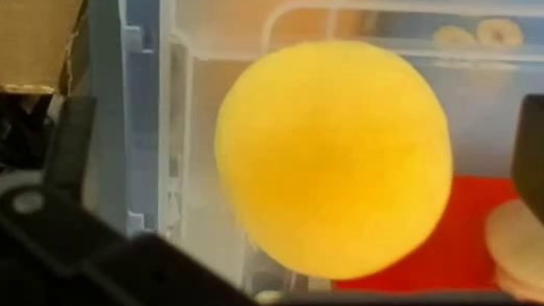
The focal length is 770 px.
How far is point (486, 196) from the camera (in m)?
0.255
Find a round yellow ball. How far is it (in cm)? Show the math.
Location: (332, 160)
Endpoints: (216, 169), (451, 151)
Span in pixels = √((451 - 216)² + (169 - 151)²) = 236 px
True span ≈ 6.3 cm
Depth = focal length · true span / span in pixels = 770 · 6.3 / 236 = 20.6 cm
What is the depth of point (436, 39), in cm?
23.8
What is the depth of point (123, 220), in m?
0.302
